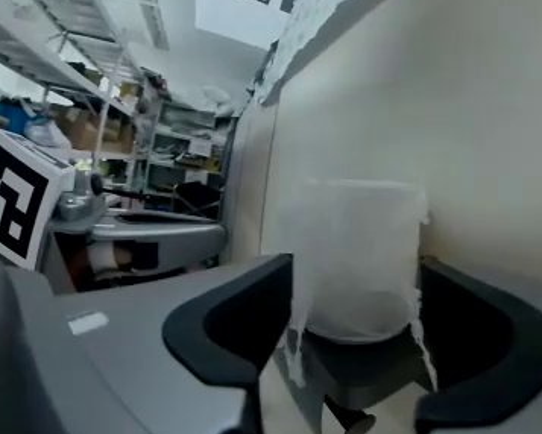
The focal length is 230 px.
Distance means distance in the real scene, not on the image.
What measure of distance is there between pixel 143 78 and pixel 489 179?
3064 mm

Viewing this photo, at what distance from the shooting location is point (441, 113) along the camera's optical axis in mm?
135

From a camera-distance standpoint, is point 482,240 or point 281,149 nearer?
point 482,240

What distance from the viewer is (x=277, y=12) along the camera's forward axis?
2.23 meters

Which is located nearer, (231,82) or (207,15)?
(207,15)

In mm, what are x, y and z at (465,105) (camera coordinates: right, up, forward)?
(139, 75, 112)

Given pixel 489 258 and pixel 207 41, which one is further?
pixel 207 41

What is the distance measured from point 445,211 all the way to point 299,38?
1.954 feet

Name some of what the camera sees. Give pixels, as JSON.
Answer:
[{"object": "loose paper strip", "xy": [424, 348]}]

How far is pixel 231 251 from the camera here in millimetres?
1662

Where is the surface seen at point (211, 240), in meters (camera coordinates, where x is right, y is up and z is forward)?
(-0.045, -0.019, 0.191)

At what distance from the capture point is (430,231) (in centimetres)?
15.6

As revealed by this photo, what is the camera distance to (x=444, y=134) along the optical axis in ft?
0.44

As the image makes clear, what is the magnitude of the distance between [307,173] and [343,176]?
0.423 ft

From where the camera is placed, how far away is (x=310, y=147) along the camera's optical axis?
15.89 inches

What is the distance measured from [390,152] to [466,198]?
95mm

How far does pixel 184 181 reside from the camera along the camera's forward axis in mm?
3460

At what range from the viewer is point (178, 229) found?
0.18m
